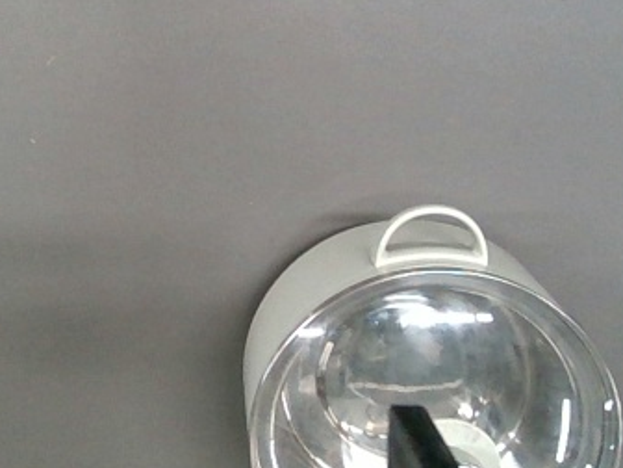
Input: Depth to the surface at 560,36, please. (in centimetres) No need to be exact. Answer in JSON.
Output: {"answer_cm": 57}
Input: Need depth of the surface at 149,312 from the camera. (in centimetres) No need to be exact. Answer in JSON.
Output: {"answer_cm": 59}
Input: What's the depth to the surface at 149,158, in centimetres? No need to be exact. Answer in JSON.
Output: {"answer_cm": 56}
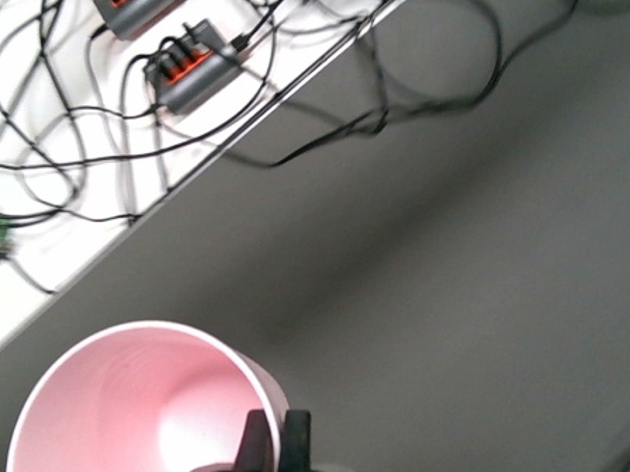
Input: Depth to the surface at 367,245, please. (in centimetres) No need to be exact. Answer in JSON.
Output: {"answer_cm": 54}
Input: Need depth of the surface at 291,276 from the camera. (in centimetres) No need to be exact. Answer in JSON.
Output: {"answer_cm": 55}
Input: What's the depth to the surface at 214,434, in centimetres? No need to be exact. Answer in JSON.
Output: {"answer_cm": 20}
